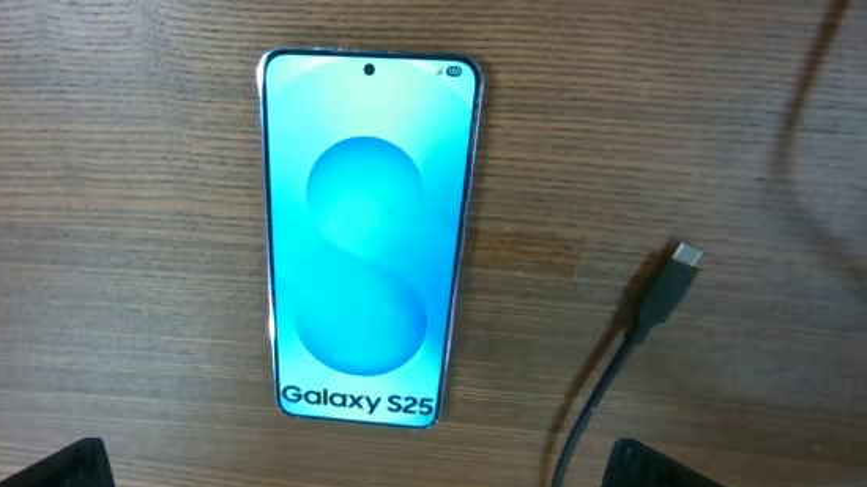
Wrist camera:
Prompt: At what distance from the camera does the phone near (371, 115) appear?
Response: Depth: 0.17 m.

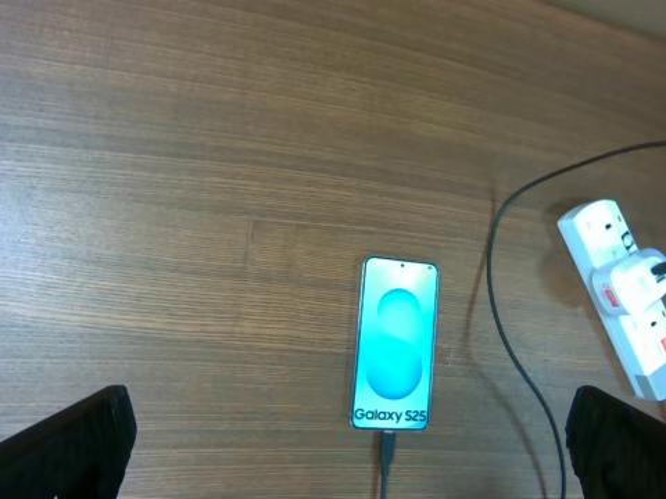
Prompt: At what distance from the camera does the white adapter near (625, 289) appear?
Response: Depth: 0.41 m.

